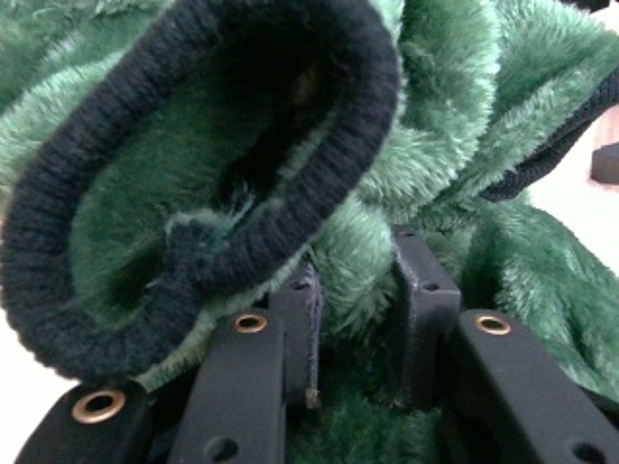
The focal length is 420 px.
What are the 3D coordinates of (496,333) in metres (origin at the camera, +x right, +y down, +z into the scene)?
(0.030, 0.016, 0.067)

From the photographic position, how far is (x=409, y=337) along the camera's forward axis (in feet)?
0.246

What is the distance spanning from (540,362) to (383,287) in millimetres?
32

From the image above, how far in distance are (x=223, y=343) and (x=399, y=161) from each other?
0.146ft

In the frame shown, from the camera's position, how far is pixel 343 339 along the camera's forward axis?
0.089 metres

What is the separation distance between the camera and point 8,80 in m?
0.067

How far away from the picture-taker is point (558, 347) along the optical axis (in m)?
0.074

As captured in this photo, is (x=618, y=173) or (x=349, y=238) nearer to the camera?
(x=349, y=238)

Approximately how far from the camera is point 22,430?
9.4 cm

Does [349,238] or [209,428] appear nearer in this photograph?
[209,428]

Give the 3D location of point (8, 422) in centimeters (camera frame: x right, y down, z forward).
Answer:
(-6.8, 4.3, 9.3)

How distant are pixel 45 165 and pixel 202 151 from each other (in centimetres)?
2.2

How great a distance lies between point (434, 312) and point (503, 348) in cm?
1.3

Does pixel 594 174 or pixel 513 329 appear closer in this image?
pixel 513 329

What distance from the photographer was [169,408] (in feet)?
0.212

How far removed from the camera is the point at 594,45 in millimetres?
78

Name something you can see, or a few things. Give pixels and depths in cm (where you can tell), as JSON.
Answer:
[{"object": "fleece", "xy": [496, 116]}, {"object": "dark cuff", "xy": [188, 194], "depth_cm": 7.0}]

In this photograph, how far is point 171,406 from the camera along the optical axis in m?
0.065
